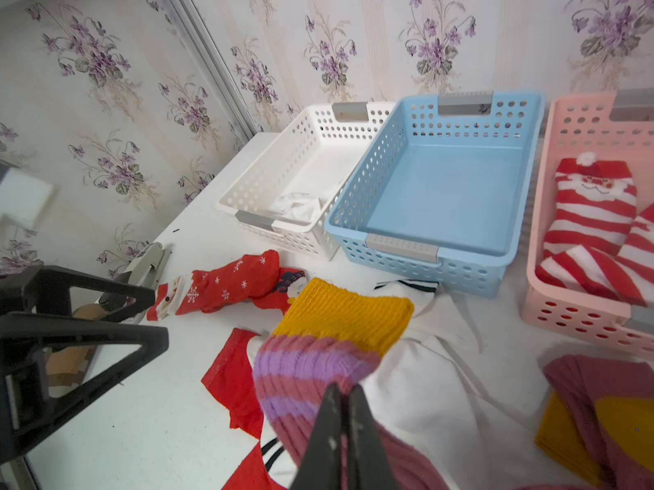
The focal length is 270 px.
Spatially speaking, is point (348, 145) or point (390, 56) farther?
point (348, 145)

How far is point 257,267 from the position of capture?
1.385 feet

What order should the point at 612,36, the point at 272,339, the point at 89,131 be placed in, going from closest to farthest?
the point at 272,339 < the point at 612,36 < the point at 89,131

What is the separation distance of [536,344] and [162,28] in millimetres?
857

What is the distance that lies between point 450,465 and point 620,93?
435 millimetres

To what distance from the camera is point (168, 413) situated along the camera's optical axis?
35.9cm

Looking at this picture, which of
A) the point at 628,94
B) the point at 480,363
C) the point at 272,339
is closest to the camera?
the point at 272,339

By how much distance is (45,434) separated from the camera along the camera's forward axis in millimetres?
156

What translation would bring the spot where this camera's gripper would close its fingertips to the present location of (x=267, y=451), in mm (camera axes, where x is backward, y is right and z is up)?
(-172, -62, -134)

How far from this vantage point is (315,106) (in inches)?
22.38

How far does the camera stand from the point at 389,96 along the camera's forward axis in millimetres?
556

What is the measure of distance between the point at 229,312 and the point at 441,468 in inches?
12.68

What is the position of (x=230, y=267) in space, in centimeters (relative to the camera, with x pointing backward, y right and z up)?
(-45.2, -15.4, -3.4)

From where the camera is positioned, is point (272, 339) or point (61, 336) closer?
point (272, 339)

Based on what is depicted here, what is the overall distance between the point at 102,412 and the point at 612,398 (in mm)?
563

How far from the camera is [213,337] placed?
1.337ft

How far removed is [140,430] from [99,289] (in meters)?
0.214

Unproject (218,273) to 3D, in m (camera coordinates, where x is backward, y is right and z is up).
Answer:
(-0.460, -0.176, -0.043)

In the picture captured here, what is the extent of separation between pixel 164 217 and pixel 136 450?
491 mm

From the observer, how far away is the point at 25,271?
223 millimetres

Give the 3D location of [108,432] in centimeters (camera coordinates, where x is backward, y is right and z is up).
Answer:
(-37.2, -28.3, -22.7)

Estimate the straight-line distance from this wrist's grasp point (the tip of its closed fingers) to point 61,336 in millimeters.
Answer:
160

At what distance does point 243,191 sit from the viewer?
0.497m

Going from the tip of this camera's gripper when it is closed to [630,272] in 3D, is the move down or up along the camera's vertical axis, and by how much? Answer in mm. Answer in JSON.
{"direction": "up", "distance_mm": 28}

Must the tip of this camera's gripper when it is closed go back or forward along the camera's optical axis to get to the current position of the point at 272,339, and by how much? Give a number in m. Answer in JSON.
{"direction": "forward", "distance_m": 0.032}

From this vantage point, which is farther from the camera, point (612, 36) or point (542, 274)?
point (612, 36)

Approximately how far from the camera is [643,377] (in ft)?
0.627
